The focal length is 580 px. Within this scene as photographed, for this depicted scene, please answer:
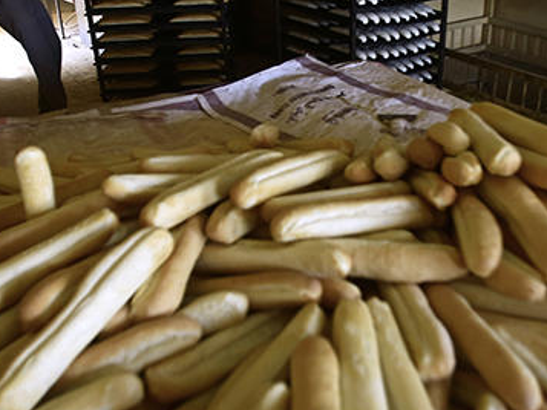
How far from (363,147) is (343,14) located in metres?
1.71

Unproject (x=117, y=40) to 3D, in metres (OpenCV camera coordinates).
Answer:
(-1.01, -1.10, 3.96)

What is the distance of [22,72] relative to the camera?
5.89 meters

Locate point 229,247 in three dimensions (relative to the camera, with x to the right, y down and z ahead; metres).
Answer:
(-0.07, 0.07, 1.05)

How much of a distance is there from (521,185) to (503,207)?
0.05m

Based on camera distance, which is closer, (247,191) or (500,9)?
(247,191)

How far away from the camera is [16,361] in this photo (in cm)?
84

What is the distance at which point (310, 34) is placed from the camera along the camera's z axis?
3875 millimetres

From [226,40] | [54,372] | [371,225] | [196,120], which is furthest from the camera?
[226,40]

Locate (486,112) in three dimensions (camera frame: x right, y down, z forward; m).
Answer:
(0.47, -0.20, 1.21)

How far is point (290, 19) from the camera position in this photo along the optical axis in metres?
3.98

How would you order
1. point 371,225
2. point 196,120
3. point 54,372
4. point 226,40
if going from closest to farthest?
point 54,372 → point 371,225 → point 196,120 → point 226,40

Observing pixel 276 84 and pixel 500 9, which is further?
pixel 500 9

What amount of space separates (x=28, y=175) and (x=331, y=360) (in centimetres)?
67

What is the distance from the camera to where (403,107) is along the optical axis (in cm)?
236

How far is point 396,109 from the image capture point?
2358mm

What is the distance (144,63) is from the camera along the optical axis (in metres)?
4.10

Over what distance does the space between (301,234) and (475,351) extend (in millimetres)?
334

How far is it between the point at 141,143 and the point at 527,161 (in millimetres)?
1704

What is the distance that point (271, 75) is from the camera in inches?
109

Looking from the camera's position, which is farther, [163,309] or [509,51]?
[509,51]

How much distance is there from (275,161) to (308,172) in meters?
0.08

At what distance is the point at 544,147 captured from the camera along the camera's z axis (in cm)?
102
